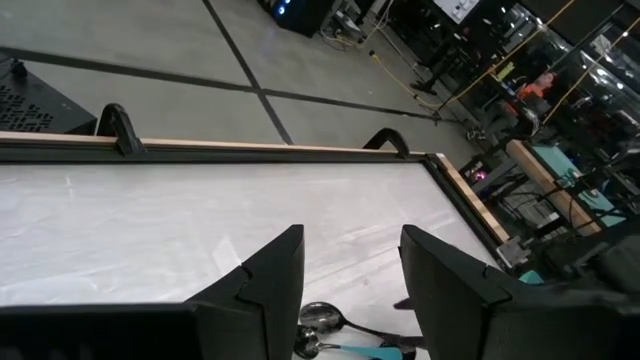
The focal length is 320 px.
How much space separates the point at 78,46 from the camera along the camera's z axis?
5.300 feet

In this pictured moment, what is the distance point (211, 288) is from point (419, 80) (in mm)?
5348

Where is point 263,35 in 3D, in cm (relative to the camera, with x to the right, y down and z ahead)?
(-55.0, -135.7, 296.6)

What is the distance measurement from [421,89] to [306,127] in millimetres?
2991

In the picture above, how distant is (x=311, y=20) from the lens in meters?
3.412

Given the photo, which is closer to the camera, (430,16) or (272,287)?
(272,287)

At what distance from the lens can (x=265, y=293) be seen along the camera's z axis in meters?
0.062

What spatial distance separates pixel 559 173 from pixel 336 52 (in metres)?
2.655

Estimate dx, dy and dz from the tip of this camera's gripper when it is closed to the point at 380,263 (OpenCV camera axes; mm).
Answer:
(81, 109, 407)

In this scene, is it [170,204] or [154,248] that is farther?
[170,204]

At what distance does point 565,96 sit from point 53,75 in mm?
4584

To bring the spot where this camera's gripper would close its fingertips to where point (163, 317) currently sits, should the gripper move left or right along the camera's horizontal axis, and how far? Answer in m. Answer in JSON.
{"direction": "left", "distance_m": 0.028}

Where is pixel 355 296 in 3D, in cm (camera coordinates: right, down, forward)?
(4.4, 15.5, 44.3)

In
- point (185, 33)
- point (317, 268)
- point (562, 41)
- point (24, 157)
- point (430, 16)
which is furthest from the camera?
point (430, 16)

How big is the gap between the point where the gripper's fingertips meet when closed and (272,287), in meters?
0.049

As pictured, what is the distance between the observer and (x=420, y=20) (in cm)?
510.9

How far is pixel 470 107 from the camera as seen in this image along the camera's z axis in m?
4.526

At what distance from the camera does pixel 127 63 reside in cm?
173.1

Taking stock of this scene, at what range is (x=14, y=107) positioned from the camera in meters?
0.638

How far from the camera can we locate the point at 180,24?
2.291 meters

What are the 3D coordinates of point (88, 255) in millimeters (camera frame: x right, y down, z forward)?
(-214, 66, 292)

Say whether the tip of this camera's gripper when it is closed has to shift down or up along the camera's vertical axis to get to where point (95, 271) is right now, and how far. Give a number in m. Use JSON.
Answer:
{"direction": "down", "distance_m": 0.060}

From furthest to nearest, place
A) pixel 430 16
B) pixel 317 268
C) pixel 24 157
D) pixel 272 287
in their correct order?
1. pixel 430 16
2. pixel 317 268
3. pixel 24 157
4. pixel 272 287

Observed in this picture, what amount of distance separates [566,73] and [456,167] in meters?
1.756

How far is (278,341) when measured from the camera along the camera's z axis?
70mm

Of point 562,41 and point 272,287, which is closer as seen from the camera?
point 272,287

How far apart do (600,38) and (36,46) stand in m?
5.078
